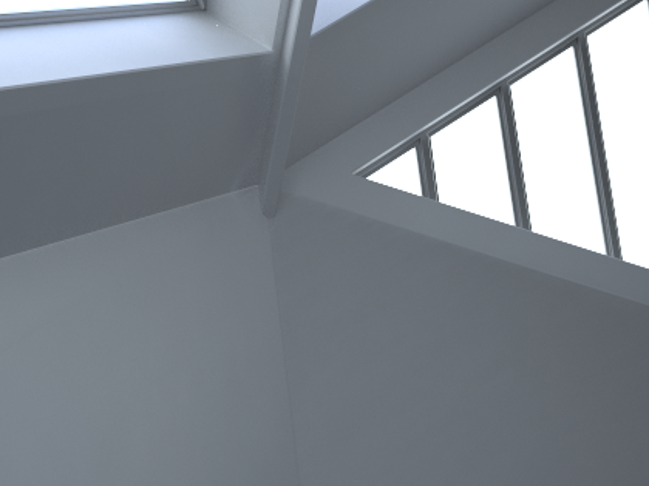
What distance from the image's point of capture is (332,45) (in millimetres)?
16445

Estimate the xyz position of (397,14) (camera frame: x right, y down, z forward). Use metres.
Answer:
(0.87, -2.75, 16.93)

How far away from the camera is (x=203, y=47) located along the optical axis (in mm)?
14757

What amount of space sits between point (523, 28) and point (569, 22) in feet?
2.30

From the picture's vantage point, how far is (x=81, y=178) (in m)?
13.6

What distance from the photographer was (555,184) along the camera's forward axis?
63.3ft

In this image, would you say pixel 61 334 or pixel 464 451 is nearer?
pixel 61 334

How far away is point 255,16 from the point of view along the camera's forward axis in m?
15.5

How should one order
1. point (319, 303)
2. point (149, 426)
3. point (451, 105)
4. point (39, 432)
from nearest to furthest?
point (39, 432)
point (149, 426)
point (319, 303)
point (451, 105)

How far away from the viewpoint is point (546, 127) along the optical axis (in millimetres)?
19465

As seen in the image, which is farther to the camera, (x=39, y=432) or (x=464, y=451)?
(x=464, y=451)

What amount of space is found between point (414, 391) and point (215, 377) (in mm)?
2985

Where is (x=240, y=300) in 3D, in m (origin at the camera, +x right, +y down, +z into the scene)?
(-1.01, 0.68, 16.31)

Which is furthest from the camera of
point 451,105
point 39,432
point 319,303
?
point 451,105

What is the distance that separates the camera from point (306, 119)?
1709cm

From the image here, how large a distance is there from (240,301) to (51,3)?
4.47m

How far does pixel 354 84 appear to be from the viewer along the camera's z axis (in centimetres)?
1729

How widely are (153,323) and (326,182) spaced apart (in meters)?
3.83

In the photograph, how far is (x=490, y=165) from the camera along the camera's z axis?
1907 centimetres

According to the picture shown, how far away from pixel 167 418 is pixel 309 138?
14.9 feet

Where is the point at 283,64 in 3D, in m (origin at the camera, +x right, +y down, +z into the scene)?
(-0.47, -2.02, 15.72)

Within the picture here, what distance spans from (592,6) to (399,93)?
324 centimetres

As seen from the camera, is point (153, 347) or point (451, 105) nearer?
point (153, 347)
